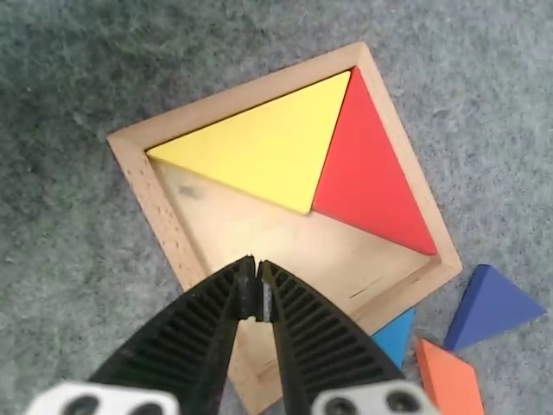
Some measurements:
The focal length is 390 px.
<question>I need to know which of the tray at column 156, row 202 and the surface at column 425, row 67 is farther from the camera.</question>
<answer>The surface at column 425, row 67</answer>
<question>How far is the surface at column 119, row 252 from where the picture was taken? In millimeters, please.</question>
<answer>About 150 mm</answer>
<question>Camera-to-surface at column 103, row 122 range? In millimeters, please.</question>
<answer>About 151 mm</answer>
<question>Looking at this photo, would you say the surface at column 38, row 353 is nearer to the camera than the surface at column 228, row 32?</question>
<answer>Yes</answer>
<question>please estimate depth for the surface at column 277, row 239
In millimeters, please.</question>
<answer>About 168 mm</answer>
